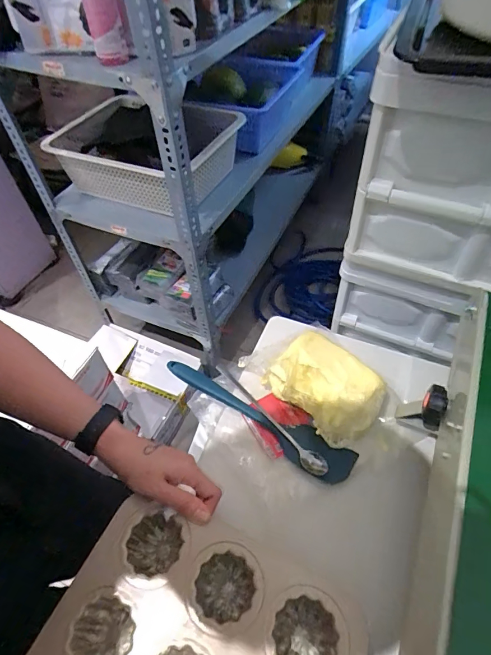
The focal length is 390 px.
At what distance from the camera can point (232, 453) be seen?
476 mm

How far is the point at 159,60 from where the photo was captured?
649 mm

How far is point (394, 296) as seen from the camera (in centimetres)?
63.1

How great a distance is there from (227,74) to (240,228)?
1.573ft

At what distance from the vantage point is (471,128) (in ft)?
1.257

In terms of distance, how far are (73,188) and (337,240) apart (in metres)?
1.246

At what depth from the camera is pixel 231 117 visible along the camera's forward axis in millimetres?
1009

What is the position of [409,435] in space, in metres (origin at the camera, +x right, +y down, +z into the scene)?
(0.205, 0.135, 0.483)

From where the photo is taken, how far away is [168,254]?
1.270 meters

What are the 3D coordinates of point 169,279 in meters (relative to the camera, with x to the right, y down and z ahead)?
(-0.243, -0.153, 1.234)

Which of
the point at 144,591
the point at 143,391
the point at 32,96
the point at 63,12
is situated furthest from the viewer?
the point at 32,96

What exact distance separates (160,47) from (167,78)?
0.046 meters

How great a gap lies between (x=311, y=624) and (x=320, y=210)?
5.308 ft

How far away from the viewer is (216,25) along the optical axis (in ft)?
2.665

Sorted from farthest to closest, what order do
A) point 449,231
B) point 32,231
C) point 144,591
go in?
point 32,231 > point 449,231 > point 144,591

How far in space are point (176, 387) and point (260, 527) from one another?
0.888 meters

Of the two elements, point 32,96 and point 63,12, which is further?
point 32,96

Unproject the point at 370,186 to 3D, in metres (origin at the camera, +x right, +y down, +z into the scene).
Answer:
(0.162, -0.182, 0.497)

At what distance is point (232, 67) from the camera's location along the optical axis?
1.191 m

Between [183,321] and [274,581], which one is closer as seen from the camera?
[274,581]

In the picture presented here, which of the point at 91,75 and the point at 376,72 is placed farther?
the point at 91,75

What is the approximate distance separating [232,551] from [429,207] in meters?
0.446

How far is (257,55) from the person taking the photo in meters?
1.126
